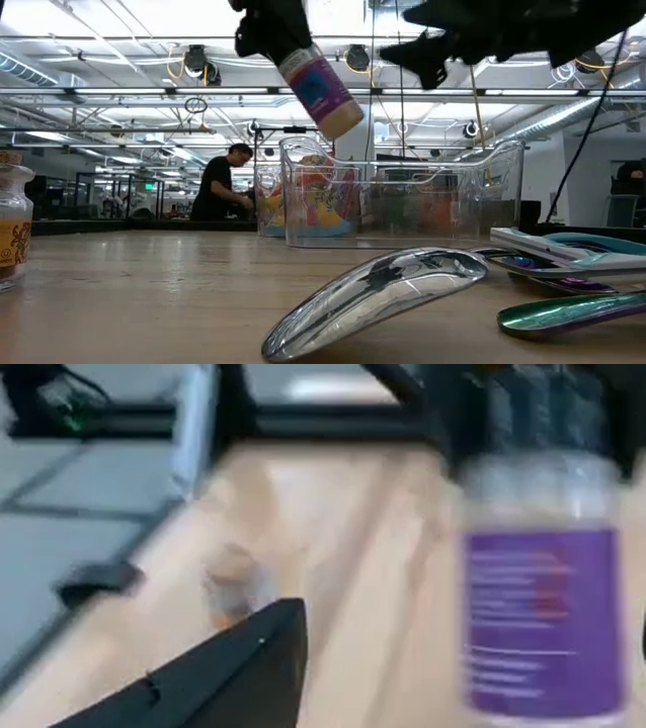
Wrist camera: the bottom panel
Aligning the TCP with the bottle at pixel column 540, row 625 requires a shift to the right.
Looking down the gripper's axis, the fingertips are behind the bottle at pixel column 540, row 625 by fifty-two millimetres.
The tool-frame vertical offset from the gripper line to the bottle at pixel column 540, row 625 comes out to thirty-two millimetres down.
